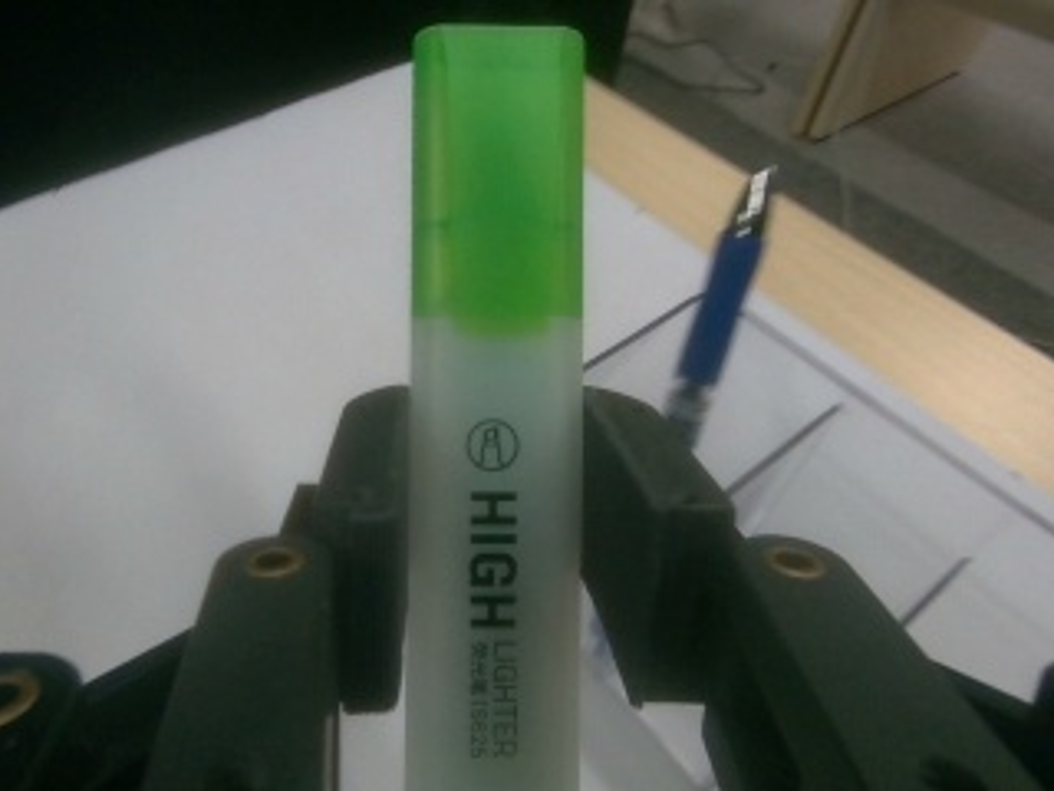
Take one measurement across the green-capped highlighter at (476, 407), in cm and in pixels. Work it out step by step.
Physical size ~ 1.9 cm
Edges: (412, 407), (577, 409)
Apparent size = sqrt((577 - 412)**2 + (409 - 407)**2) = 165 px
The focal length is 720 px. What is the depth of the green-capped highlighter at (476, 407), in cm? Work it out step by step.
Distance = focal length * physical size / apparent size = 720 * 1.9 / 165 = 8.3 cm
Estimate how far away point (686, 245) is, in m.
0.357
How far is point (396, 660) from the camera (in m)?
0.072
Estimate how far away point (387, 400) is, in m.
0.090
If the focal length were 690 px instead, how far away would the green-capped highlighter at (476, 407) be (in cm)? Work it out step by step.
Distance = focal length * physical size / apparent size = 690 * 1.9 / 165 = 7.9 cm
